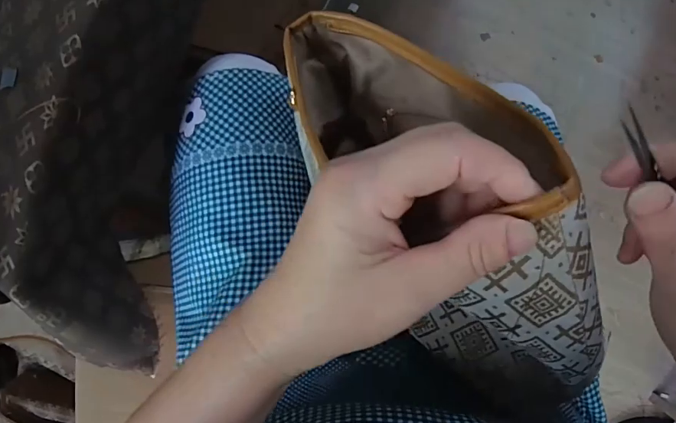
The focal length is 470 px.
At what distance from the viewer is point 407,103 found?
361 millimetres

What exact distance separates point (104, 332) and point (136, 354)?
0.06m

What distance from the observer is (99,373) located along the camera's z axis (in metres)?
0.48

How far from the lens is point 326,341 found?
0.19 m

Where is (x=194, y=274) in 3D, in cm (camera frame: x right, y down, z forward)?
(-13.8, 5.6, 43.4)

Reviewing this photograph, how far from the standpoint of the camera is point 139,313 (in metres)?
0.44

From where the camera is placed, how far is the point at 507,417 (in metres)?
0.32

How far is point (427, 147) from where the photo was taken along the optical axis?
0.537ft

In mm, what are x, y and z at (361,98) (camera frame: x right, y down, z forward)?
(17, -95, 387)

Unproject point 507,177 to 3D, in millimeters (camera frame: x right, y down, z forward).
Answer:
(64, -14, 171)

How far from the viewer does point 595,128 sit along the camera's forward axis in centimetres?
99.3

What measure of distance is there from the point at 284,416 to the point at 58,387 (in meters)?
0.78

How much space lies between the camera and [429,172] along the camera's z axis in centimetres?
16.4

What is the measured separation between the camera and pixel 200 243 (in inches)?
16.84
